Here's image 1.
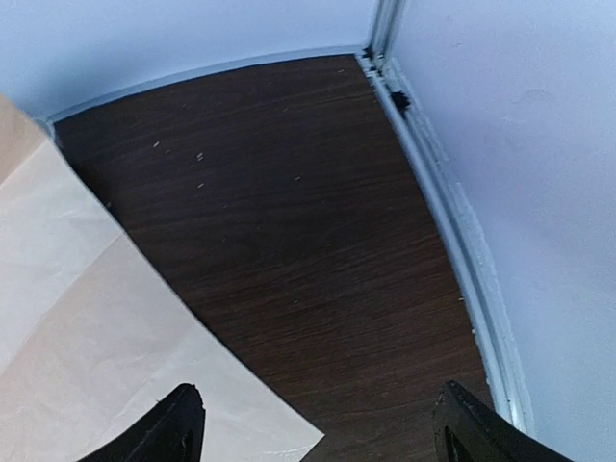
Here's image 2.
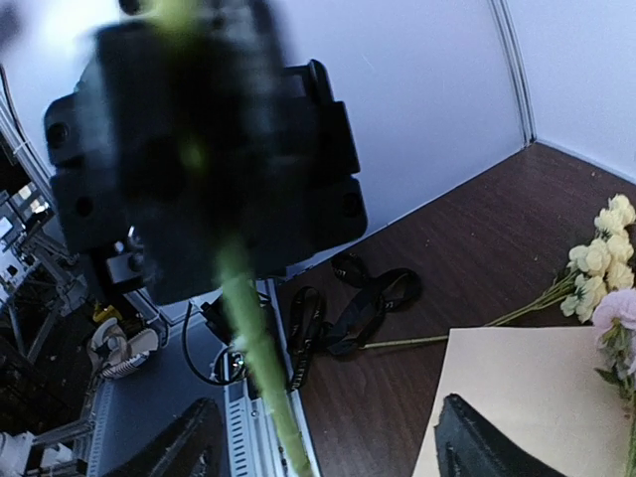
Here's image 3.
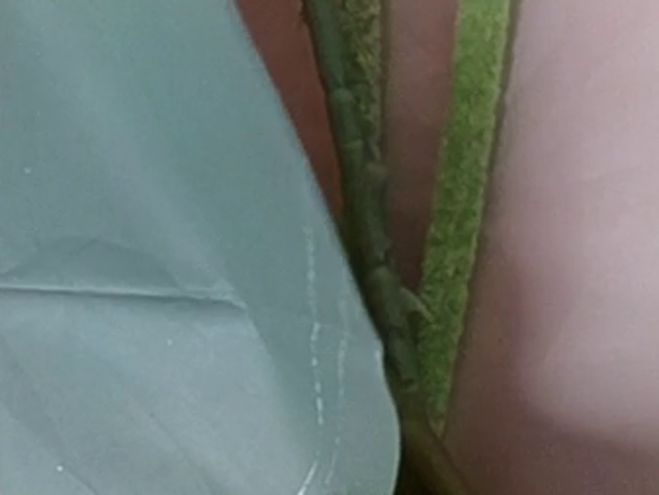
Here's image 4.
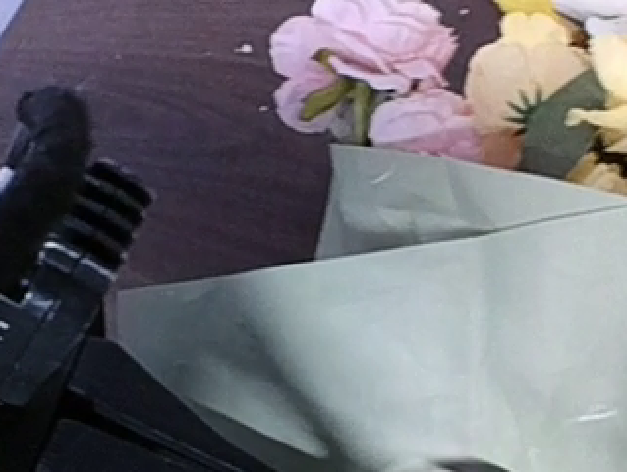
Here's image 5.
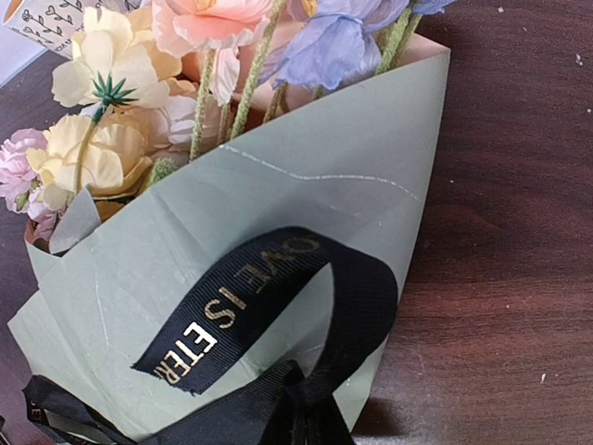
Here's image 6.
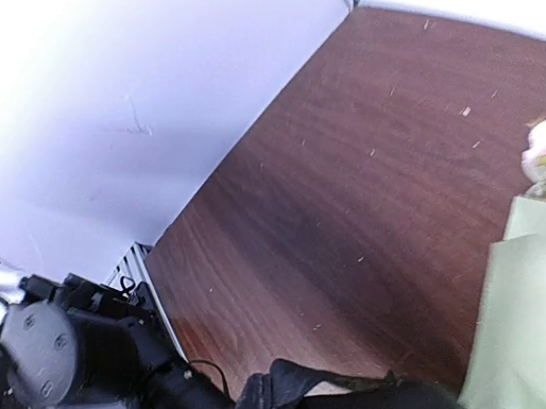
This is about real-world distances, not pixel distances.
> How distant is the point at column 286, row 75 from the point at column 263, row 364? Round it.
About 0.56 m.
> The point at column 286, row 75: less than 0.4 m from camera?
no
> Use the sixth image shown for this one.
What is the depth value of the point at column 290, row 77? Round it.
0.70 m.
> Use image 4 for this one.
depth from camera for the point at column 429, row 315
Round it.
Around 0.19 m.
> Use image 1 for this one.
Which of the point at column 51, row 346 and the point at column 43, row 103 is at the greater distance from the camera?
The point at column 43, row 103.
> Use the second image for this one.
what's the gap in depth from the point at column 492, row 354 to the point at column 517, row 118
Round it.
Around 0.35 m, I think.
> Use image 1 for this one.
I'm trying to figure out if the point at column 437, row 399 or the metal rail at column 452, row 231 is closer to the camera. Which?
Pretty sure it's the point at column 437, row 399.
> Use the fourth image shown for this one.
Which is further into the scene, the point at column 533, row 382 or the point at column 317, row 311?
That would be the point at column 317, row 311.
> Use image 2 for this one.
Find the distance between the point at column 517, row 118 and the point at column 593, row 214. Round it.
approx 0.38 m
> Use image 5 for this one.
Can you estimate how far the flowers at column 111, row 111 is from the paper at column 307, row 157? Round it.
roughly 0.09 m
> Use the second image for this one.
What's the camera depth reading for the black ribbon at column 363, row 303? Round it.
Approximately 0.52 m.
